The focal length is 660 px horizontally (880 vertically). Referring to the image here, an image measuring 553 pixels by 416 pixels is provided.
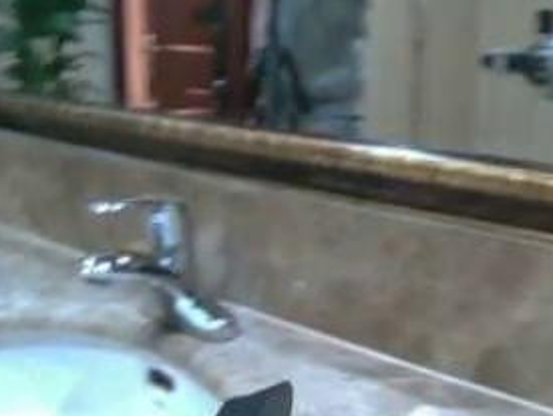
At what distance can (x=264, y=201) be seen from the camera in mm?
814

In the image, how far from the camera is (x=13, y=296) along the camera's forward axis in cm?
89.1

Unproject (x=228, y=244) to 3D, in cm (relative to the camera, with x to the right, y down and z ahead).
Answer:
(-5.7, 3.4, 86.1)

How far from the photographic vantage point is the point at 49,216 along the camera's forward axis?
1.031m

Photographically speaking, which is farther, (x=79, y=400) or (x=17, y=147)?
(x=17, y=147)

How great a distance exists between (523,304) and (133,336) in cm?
45.2

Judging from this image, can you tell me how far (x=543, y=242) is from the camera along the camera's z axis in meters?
0.587

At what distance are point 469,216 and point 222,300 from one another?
36.3cm

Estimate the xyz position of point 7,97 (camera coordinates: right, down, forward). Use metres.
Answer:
(-0.387, -0.124, 1.063)

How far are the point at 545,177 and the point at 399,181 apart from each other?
0.160 m

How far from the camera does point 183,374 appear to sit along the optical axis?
0.734 meters

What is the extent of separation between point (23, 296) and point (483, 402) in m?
0.577

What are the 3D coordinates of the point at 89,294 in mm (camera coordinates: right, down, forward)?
(-230, 82, 898)

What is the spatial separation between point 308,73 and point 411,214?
1031 mm

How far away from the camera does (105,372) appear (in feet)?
2.555

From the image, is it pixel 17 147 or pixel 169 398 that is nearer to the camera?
pixel 169 398

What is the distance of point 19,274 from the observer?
951 mm

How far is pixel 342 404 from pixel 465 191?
0.199 metres

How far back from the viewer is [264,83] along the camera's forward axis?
1.663m

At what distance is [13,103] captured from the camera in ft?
3.423
